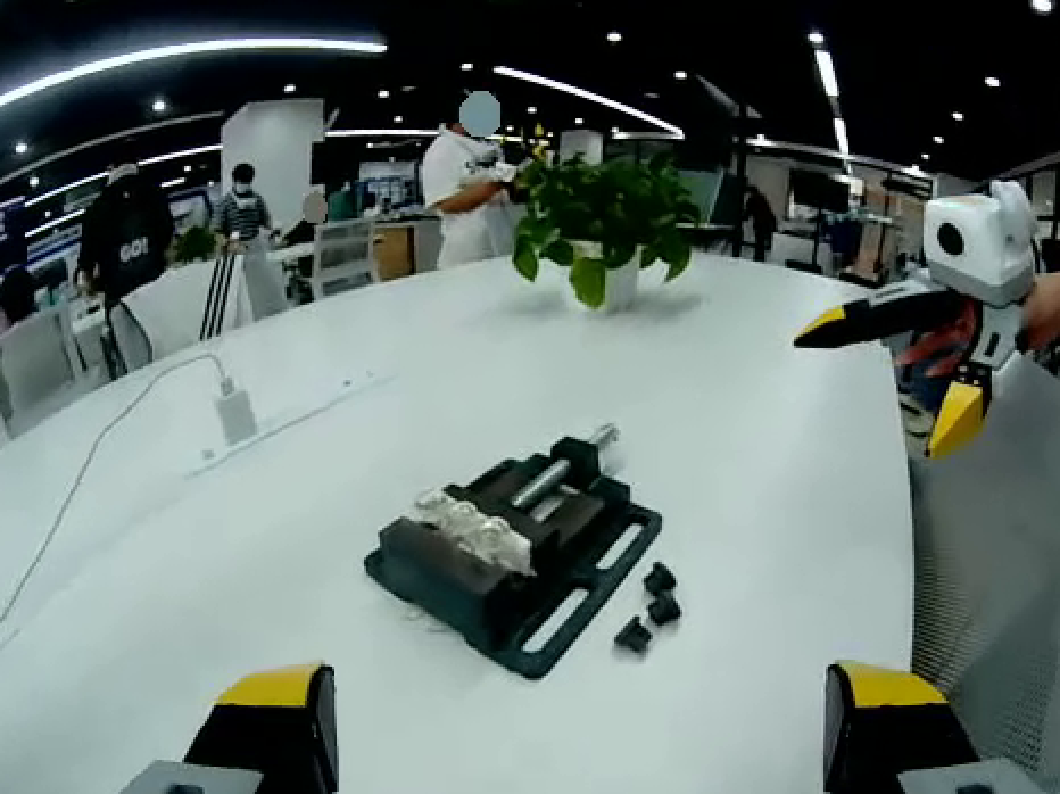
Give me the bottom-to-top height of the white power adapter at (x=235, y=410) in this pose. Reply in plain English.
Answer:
The white power adapter at (x=235, y=410) stands 59 mm high.
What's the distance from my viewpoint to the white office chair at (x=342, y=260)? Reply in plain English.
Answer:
The distance from the camera to the white office chair at (x=342, y=260) is 2887 mm.
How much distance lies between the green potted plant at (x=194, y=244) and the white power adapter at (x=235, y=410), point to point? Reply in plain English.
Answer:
The distance from the green potted plant at (x=194, y=244) to the white power adapter at (x=235, y=410) is 3138 mm.
